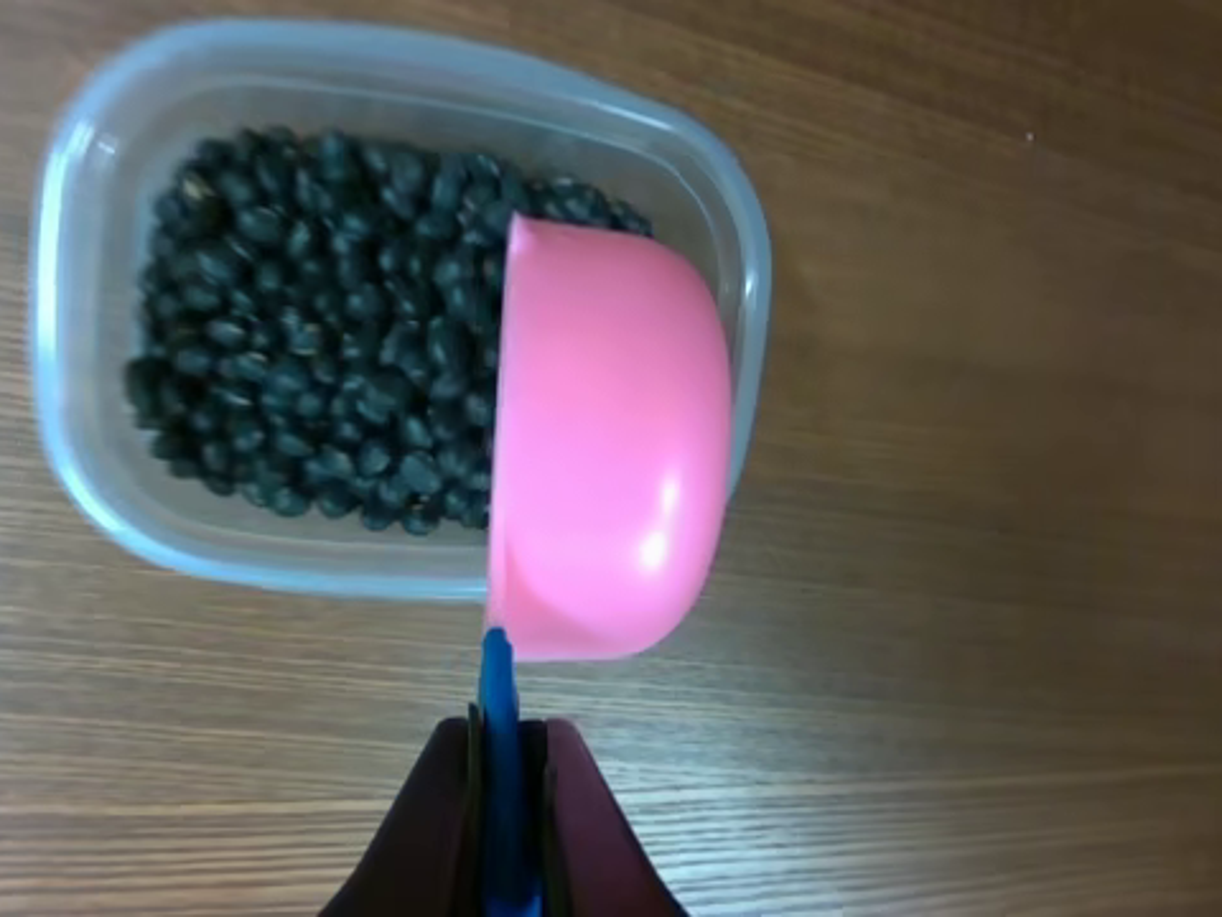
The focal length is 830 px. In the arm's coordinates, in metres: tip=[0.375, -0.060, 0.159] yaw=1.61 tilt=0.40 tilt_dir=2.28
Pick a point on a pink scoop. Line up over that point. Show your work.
Pink scoop: at (609, 447)
Going straight down, the gripper lands at: (364, 519)
Gap right in the image ~ 0.019 m
Gap up in the image ~ 0.032 m
Image right, in the arm's axes = (cos(yaw), sin(yaw)) = (cos(1.61), sin(1.61)) = (-0.039, 0.999)
Image up, in the arm's axes = (-sin(yaw), cos(yaw)) = (-0.999, -0.039)
Move = gap right * image right + gap up * image up = 0.019 * (-0.039, 0.999) + 0.032 * (-0.999, -0.039) = (-0.033, 0.018) m
Target = tip + move = (0.375, -0.060) + (-0.033, 0.018) = (0.342, -0.042) m
Distance to move = sqrt((-0.033)**2 + 0.018**2) = 0.038 m
Lined up before moving (within 0.02 m)? 0.038 >= 0.02, so no
